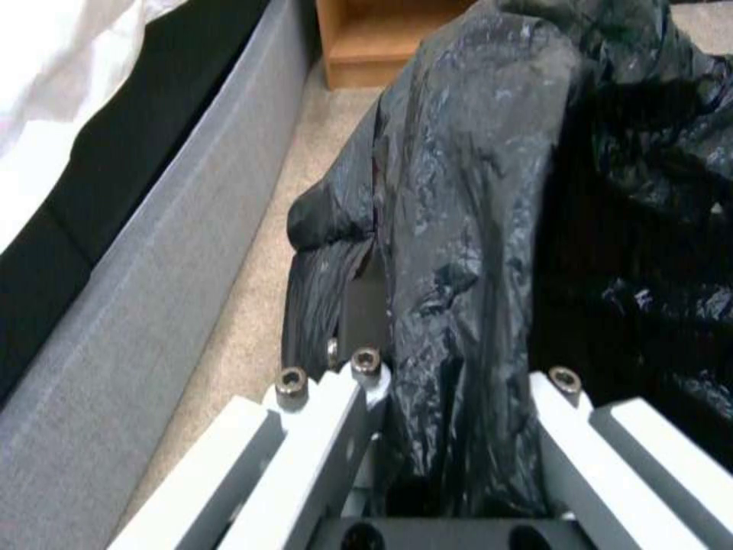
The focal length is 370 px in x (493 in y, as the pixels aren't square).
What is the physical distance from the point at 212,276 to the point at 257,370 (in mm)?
138

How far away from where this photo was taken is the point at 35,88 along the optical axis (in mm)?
282

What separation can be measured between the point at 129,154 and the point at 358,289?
0.475 m

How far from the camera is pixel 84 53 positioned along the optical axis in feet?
1.075

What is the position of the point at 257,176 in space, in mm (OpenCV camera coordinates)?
(-208, -138, 717)

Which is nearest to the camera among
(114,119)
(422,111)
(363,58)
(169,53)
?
(422,111)

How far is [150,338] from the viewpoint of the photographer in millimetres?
479

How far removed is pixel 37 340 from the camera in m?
0.370

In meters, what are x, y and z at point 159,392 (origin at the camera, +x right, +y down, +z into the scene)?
(-0.278, 0.121, 0.500)

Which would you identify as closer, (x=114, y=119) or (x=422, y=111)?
(x=422, y=111)

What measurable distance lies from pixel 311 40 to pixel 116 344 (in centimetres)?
79.6

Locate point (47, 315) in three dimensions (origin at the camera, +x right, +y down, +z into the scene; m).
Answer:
(-0.325, 0.033, 0.379)

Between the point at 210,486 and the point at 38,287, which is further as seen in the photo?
the point at 38,287

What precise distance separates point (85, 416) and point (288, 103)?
0.620 metres

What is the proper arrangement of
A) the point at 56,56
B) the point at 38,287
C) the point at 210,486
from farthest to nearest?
the point at 38,287 → the point at 56,56 → the point at 210,486

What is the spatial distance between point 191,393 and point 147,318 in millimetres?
119

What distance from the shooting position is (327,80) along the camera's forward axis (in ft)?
3.240

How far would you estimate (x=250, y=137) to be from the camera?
69.1 centimetres

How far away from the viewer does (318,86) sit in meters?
1.006

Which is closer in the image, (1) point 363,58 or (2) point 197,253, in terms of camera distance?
(2) point 197,253

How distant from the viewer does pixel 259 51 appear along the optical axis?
738 millimetres

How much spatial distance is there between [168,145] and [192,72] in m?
0.107

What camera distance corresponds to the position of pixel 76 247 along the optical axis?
408 millimetres
